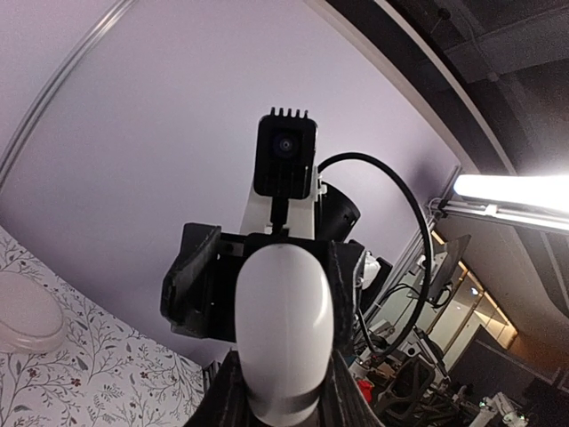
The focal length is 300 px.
Estimate the distance between the camera and pixel (331, 132).
=> approximately 75.3 cm
what is distance of pixel (509, 320) to the camera
=> approximately 406.1 cm
How far off is pixel (486, 154) from whoever took this picture?
=> approximately 237.5 cm
I'm trying to figure out if pixel (402, 28) or pixel (452, 244) is closer to the camera. Which?
=> pixel (452, 244)
Give the depth of pixel (49, 273) relative to the camera.
=> approximately 53.0 cm
If I'm looking through this camera, how far away is pixel (44, 349)?
=> approximately 33.9 cm
